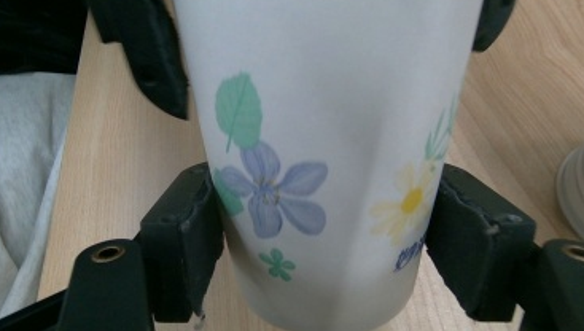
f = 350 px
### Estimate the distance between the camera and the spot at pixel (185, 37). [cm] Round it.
Seen from the camera, the spot at pixel (185, 37) lies at a depth of 7 cm.

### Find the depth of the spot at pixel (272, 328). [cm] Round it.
Looking through the camera, the spot at pixel (272, 328) is about 15 cm away.

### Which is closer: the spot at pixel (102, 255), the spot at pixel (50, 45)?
Between the spot at pixel (102, 255) and the spot at pixel (50, 45), the lens is nearest to the spot at pixel (102, 255).

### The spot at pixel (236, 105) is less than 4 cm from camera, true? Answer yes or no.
No.

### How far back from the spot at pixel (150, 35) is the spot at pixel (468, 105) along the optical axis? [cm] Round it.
From the viewpoint, the spot at pixel (468, 105) is farther than the spot at pixel (150, 35) by approximately 13 cm.

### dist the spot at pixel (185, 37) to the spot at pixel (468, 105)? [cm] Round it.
The distance from the spot at pixel (185, 37) to the spot at pixel (468, 105) is 18 cm.

